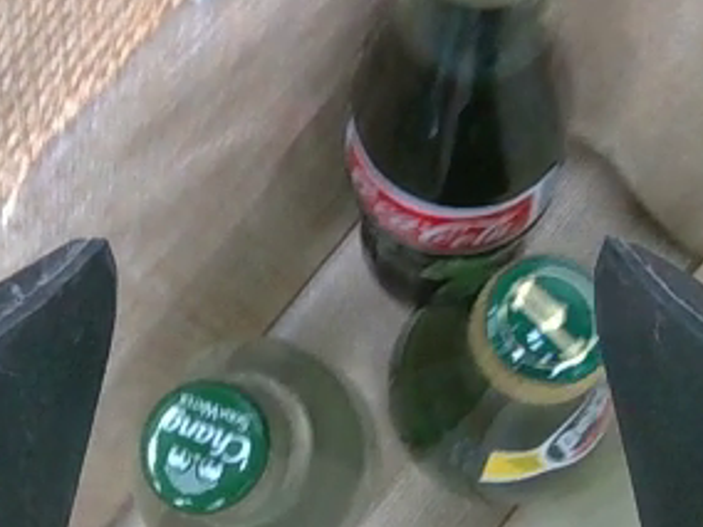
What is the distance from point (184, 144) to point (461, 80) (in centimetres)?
5.6

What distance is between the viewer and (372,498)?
36.4 centimetres

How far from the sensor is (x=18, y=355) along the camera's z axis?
0.113 m

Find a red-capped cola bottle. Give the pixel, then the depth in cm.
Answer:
(454, 100), 19.7 cm

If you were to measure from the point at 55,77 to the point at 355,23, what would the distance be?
0.249ft

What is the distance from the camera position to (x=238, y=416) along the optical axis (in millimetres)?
207

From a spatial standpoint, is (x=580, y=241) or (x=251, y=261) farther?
(x=580, y=241)

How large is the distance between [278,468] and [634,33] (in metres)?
0.156

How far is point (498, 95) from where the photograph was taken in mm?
197

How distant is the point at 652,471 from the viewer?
0.125 metres

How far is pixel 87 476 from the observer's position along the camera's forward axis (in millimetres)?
309

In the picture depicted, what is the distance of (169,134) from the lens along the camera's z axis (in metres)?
0.184

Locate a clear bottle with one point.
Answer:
[236,471]

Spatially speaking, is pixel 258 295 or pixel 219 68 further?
pixel 258 295

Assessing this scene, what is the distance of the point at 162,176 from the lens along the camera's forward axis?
19.1 cm

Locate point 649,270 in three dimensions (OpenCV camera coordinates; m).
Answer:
(0.039, 0.001, 0.126)

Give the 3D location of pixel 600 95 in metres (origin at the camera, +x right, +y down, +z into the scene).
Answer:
(0.079, -0.054, 0.305)

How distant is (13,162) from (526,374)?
0.100 metres

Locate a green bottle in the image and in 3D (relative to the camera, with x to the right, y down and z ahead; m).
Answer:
[526,387], at (0.033, 0.023, 0.190)

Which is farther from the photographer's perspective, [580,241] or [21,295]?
[580,241]
